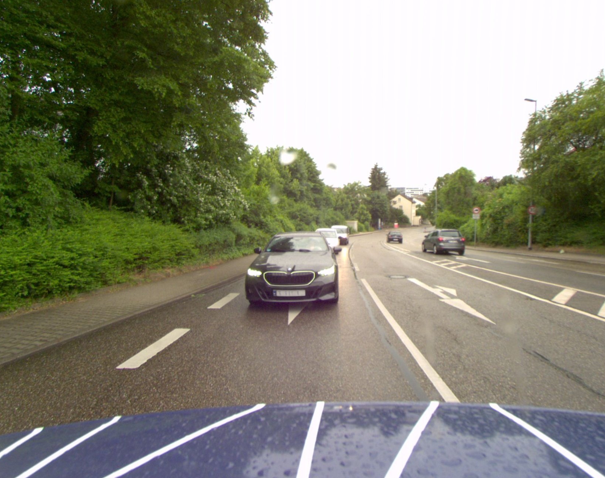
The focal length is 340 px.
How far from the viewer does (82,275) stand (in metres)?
7.39

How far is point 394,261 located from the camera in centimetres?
1628

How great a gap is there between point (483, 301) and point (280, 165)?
1658 inches

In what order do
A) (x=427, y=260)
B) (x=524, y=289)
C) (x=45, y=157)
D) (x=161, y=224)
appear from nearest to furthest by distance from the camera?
1. (x=45, y=157)
2. (x=524, y=289)
3. (x=161, y=224)
4. (x=427, y=260)

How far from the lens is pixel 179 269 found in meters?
11.4

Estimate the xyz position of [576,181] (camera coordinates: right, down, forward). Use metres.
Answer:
(14.81, -3.13, 17.30)

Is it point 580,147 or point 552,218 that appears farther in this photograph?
point 552,218

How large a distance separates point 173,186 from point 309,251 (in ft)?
22.7

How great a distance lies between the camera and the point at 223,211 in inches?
608

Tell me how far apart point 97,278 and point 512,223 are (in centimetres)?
2636

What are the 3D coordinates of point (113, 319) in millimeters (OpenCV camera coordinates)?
(-3425, 1466, 6422)

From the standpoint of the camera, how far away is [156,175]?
40.1ft

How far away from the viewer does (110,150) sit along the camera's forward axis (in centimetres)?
953

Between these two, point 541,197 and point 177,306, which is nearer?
point 177,306

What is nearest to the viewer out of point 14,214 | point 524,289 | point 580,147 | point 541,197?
point 14,214

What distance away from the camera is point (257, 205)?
978 inches

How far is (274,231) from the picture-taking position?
77.8 ft

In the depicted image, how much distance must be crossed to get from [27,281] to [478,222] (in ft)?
119

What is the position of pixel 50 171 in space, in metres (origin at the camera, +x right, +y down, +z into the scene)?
(-5.27, -1.43, 7.42)

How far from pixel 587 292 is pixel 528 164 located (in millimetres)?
15279

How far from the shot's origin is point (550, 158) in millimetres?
18058

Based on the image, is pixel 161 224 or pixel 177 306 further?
pixel 161 224

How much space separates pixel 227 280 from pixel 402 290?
17.1 ft
